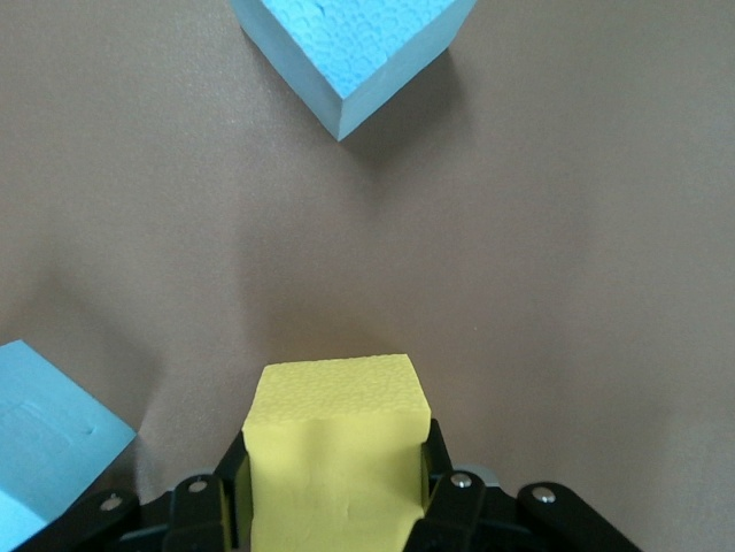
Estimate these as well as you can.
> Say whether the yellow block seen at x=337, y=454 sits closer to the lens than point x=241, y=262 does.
yes
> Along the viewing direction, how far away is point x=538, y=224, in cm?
18.9 centimetres
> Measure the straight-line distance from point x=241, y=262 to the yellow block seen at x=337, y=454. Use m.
0.089 metres
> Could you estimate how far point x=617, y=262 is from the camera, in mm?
194 millimetres
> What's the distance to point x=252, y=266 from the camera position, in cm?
18.2 centimetres
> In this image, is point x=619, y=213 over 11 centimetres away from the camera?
yes
